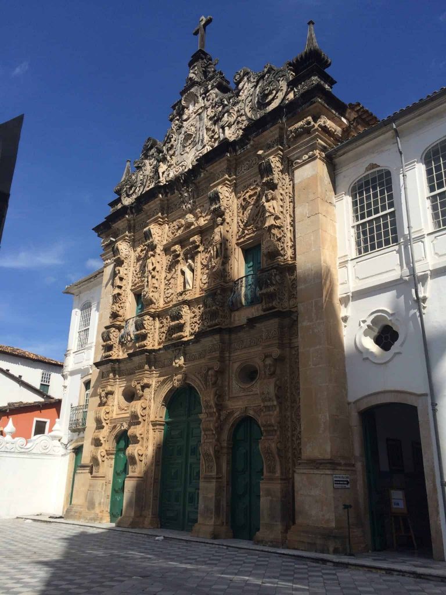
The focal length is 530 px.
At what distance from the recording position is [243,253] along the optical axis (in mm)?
15352

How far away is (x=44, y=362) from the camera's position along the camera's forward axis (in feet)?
113

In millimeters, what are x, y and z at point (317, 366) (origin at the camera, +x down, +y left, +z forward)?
(1526, -2076, 11695)

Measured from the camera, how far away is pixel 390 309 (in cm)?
1140

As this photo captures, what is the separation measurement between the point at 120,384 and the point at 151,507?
4351 mm

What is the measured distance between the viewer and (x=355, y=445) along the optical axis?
1139 cm

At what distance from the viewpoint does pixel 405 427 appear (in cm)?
1360

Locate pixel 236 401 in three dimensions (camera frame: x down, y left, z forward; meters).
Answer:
(2.69, -0.34, 13.70)

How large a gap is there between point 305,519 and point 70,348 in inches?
606

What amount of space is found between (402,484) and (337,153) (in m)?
8.19

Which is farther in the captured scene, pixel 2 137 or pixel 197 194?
pixel 197 194

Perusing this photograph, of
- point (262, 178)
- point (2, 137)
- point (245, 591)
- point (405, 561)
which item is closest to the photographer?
point (2, 137)

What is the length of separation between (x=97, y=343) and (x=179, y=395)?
538 centimetres

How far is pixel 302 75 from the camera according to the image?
14477mm

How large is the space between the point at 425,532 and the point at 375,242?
23.4 ft

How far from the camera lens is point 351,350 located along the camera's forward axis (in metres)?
11.9

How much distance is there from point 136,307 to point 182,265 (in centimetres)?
301

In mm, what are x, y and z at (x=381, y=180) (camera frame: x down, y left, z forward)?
(-2739, -3722, 12508)

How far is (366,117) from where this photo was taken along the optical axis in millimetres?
14953

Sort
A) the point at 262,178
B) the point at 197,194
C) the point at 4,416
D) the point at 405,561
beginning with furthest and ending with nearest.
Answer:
1. the point at 4,416
2. the point at 197,194
3. the point at 262,178
4. the point at 405,561

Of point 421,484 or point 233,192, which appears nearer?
point 421,484

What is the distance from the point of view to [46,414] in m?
27.0

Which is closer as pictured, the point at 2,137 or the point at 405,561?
the point at 2,137
